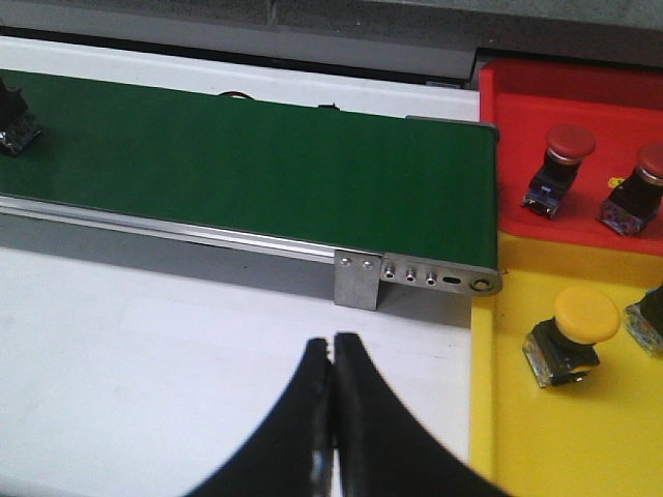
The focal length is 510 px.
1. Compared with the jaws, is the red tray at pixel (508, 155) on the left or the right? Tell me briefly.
right
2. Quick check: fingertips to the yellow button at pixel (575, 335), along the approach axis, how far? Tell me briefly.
16.6 centimeters more.
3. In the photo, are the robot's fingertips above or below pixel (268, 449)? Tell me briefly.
In the photo, the robot's fingertips are above pixel (268, 449).
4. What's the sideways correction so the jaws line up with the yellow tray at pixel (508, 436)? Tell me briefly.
Best guess: 11.2 centimeters to the right.
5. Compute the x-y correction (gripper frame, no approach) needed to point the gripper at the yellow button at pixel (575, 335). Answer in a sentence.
It's 14.1 centimeters to the right and 9.0 centimeters down.
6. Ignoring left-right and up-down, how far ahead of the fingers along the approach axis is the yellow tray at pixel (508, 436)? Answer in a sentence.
I'd say 17.0 centimeters.
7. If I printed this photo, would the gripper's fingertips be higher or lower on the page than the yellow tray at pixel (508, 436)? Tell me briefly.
The gripper's fingertips are higher in the photo.
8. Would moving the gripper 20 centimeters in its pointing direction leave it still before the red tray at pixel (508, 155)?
yep
